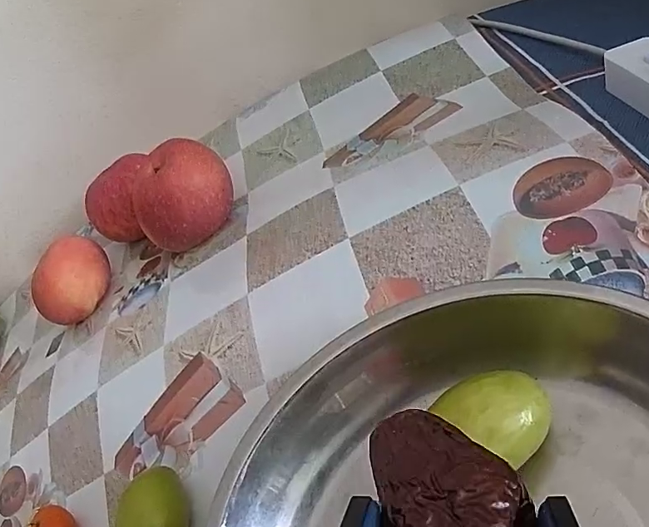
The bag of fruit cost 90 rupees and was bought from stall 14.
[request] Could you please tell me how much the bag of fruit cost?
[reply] 90 rupees
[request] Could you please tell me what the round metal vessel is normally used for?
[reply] Holding or serving food
[request] What's the distance from my viewpoint to the point at (336, 330) in millimeters?
[reply] 245
[request] Give me the difference in range between the point at (124, 476) and the wrinkled dark brown fruit at (453, 508), the first being farther. Use millimeters.
[reply] 171
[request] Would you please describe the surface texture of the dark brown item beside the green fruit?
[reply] Wrinkled and glossy
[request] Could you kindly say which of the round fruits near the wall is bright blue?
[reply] None; they are reddish or orange
[request] What distance separates the wrinkled dark brown fruit at (453, 508) from the point at (210, 177) in millimeters?
[reply] 288
